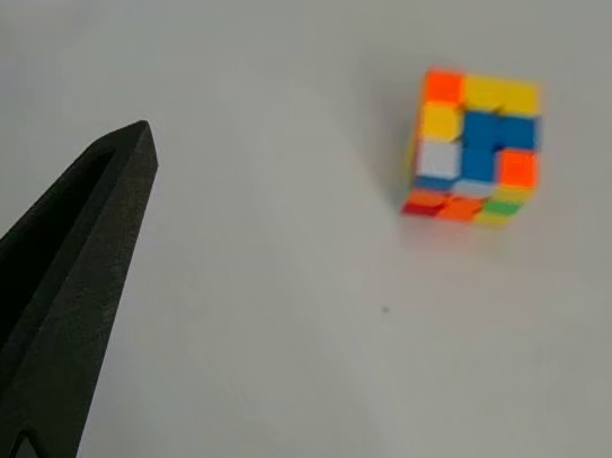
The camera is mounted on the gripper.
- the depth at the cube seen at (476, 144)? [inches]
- 12.8 in
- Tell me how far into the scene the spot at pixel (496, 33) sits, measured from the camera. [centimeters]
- 42.2 cm
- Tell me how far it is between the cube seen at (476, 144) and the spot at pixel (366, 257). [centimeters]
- 8.3 cm
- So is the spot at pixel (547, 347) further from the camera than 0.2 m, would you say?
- yes
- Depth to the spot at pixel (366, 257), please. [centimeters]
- 37.0 cm
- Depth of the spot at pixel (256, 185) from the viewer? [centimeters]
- 37.4 cm
